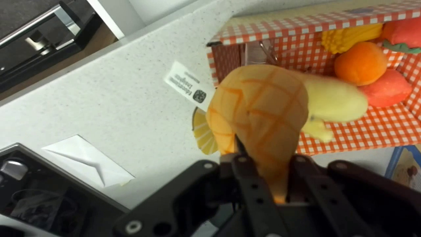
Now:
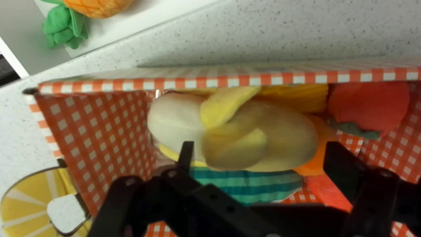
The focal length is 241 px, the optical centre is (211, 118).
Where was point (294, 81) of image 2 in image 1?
[385, 19]
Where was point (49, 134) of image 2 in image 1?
[214, 72]
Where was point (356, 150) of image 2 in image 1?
[395, 65]
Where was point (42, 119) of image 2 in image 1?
[212, 62]
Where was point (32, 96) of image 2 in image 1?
[210, 47]
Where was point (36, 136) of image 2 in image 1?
[147, 80]
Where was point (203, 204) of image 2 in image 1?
on the gripper
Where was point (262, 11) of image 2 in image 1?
out of view
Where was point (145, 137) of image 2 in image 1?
hidden
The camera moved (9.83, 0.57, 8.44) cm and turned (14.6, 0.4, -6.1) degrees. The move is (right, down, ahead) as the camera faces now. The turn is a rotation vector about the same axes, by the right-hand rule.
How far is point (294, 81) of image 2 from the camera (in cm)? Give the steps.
In image 1: (385, 19)
Lens distortion: small
Without the rotation = (385, 19) rotated by (-14.6, -0.4, 6.1) degrees = (378, 103)
Parallax in x = 378 − 294 = 84 px
Pixels from centre = 378 − 211 = 167 px
Depth = (focal length × move right − pixels from centre × move ahead) / parallax = (241 × 9.83 − 167 × 8.44) / 84 = (2369.03 − 1409.48) / 84 = 959.55 / 84 = 11.4 cm
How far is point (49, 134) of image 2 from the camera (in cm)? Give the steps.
In image 1: (214, 72)
Lens distortion: small
Without the rotation = (214, 72) rotated by (-14.6, -0.4, 6.1) degrees = (214, 134)
Parallax in x = 214 − 49 = 165 px
Pixels from centre = 214 − 211 = 3 px
Depth = (focal length × move right − pixels from centre × move ahead) / parallax = (241 × 9.83 − 3 × 8.44) / 165 = (2369.03 − 25.32) / 165 = 2343.71 / 165 = 14.2 cm
